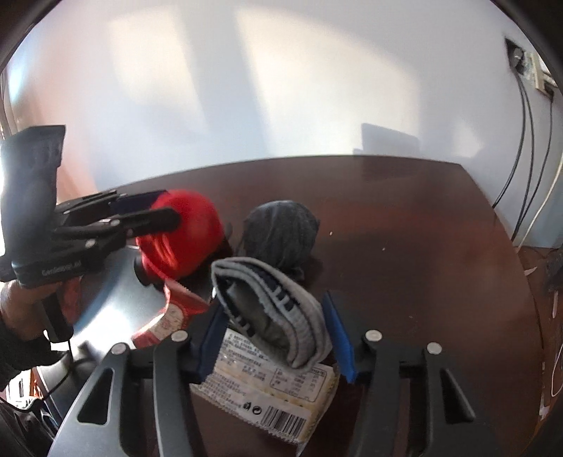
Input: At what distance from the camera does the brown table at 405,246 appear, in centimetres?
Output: 18.6
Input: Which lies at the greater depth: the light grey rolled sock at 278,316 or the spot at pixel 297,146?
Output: spot at pixel 297,146
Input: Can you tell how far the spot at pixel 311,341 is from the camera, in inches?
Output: 3.8
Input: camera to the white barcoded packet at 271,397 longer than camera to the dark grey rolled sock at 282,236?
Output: no
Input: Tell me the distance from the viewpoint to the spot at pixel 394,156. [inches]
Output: 12.6
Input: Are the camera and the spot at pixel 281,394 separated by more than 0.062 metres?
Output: yes
